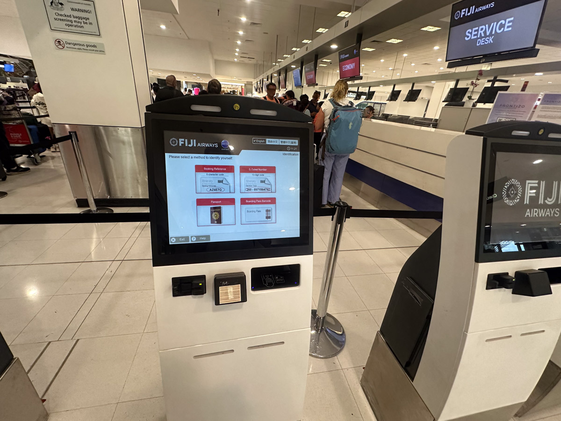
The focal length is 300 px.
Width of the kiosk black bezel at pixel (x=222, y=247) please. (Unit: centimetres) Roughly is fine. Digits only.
50

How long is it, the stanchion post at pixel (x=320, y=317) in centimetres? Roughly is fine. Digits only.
85

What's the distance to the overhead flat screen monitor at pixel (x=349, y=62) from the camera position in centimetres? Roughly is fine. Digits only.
448

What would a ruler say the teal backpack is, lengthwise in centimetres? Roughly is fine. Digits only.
47

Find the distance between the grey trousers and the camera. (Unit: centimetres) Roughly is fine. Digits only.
308

